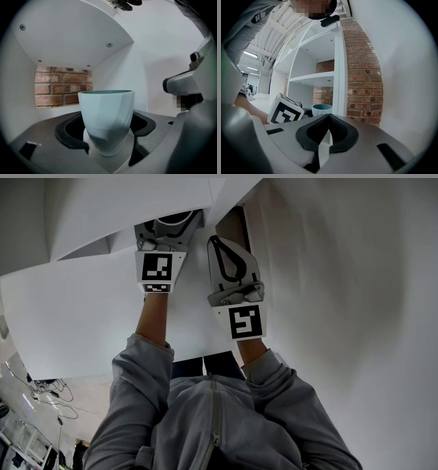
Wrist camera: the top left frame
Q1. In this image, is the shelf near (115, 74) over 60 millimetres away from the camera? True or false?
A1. True

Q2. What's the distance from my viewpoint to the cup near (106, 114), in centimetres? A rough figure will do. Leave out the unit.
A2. 5

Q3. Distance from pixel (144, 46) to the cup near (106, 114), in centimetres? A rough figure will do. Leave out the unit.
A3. 55

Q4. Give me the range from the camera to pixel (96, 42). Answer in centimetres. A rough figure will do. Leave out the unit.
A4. 9

